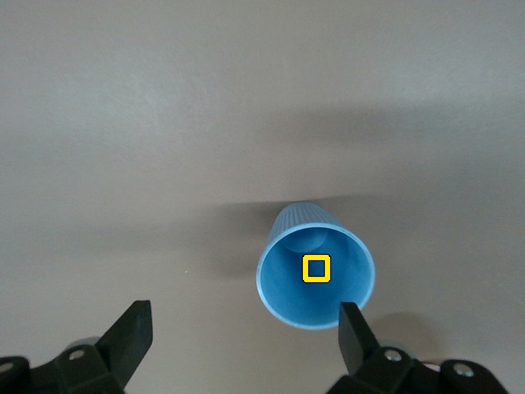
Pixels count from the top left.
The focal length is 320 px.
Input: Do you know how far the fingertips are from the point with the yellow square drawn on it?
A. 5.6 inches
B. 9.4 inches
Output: A. 5.6 inches
